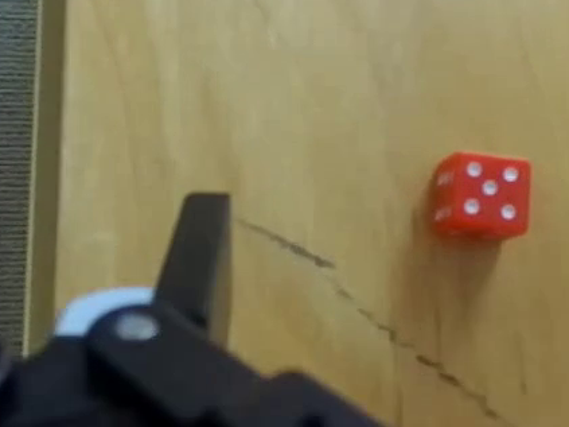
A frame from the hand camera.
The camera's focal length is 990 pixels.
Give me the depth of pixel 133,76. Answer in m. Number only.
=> 0.204
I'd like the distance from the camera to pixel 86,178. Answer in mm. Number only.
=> 200
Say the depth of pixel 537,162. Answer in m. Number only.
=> 0.213
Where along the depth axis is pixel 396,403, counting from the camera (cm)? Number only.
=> 20.2
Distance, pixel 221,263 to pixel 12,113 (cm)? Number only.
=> 89.5
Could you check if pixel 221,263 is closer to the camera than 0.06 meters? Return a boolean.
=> false
